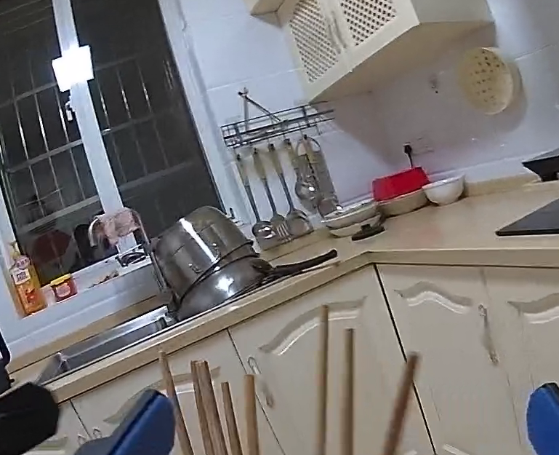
depth from camera for the spot at pixel (362, 49)
Reply in plain English.
The spot at pixel (362, 49) has a depth from the camera of 1.34 m.
depth from camera for the spot at pixel (122, 175)
Reply in plain English.
The spot at pixel (122, 175) has a depth from the camera of 1.64 m.
depth from camera for the spot at pixel (96, 295)
Reply in plain English.
The spot at pixel (96, 295) has a depth from the camera of 1.52 m.
depth from camera for the spot at pixel (114, 454)
Reply in plain English.
The spot at pixel (114, 454) has a depth from the camera of 0.08 m.
depth from camera for the spot at pixel (0, 82)
Reply in plain English.
The spot at pixel (0, 82) has a depth from the camera of 1.49 m.
depth from camera for the spot at pixel (267, 370)
Reply in plain English.
The spot at pixel (267, 370) has a depth from the camera of 1.09 m.
